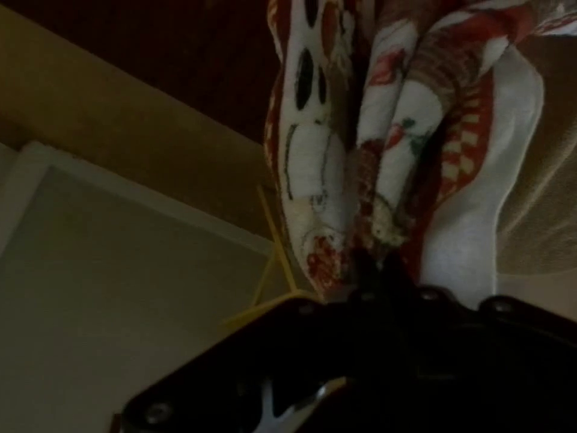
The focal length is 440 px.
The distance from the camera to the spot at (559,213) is 68 cm.
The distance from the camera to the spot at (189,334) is 172 cm.
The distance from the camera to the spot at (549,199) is 65 cm.
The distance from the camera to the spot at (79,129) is 160 cm.
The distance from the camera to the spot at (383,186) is 15 cm.
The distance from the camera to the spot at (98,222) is 172 cm.
